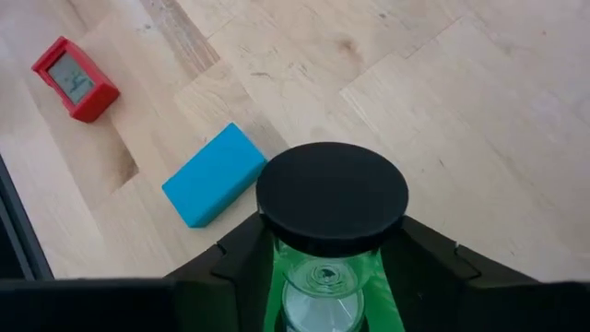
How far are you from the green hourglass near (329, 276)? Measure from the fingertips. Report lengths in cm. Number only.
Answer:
2.6
